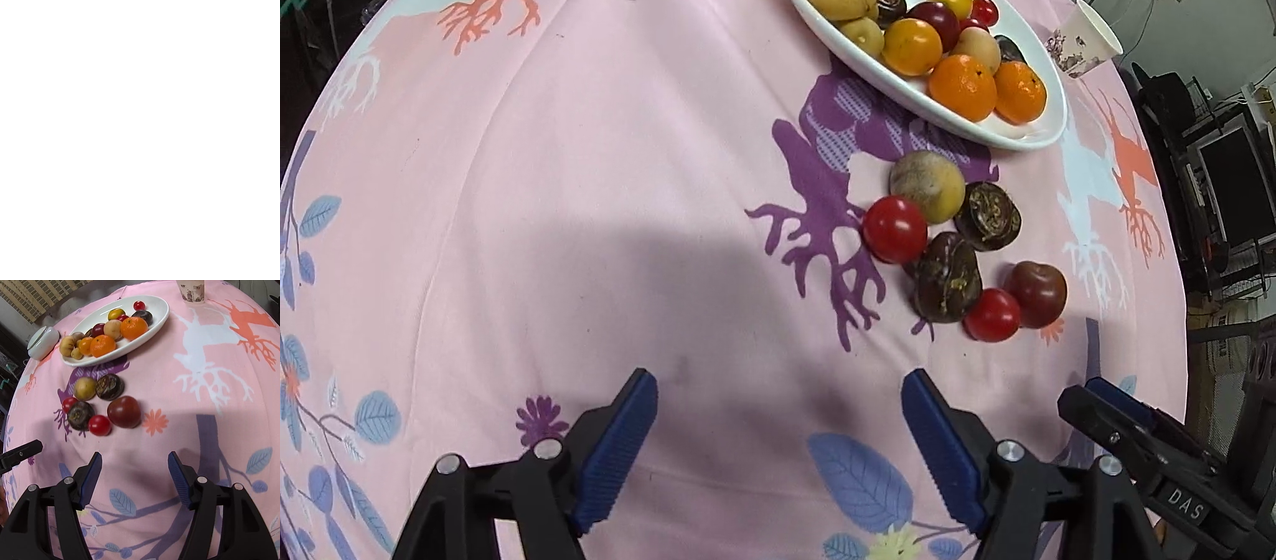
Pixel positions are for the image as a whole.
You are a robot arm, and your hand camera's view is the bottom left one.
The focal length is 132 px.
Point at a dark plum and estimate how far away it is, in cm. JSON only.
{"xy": [124, 411], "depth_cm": 14.5}
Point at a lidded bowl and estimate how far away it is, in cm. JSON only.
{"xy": [42, 342], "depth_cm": 30.2}
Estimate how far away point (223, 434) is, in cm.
12.4
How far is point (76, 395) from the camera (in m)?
0.192
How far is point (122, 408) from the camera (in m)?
0.144
